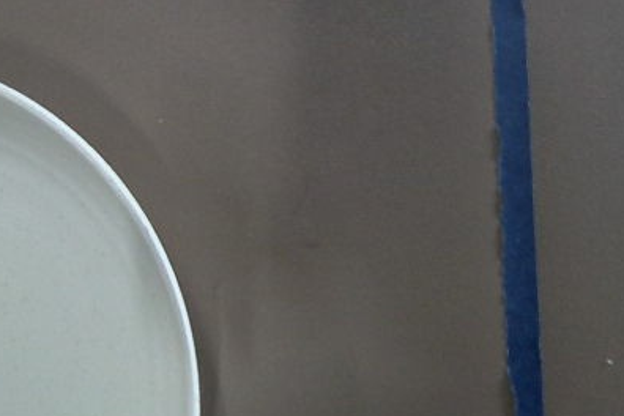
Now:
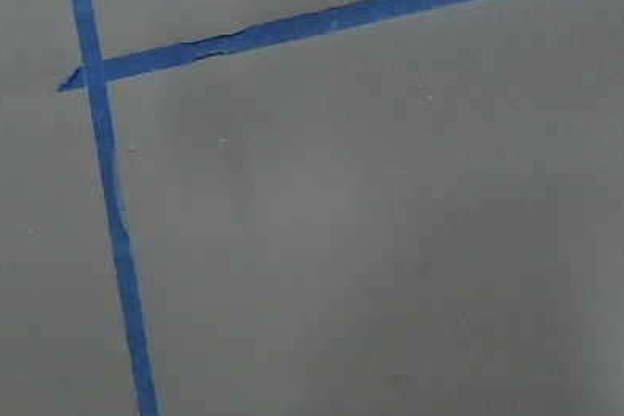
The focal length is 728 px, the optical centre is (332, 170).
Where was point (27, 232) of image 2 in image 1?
out of view
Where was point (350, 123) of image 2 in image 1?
out of view
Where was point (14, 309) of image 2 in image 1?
out of view
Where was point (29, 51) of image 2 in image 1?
out of view
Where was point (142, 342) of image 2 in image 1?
out of view
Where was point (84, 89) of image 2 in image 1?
out of view
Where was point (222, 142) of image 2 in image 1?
out of view
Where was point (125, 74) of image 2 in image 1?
out of view
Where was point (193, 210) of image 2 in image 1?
out of view
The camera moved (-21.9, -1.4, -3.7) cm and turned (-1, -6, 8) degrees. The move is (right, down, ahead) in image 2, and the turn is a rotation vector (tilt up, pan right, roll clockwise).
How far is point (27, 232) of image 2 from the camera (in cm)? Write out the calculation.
In image 1: out of view, so can't triangulate
Depth ≈ 34.1 cm
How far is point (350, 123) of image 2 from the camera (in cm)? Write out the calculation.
In image 1: out of view, so can't triangulate
Depth ≈ 30.8 cm
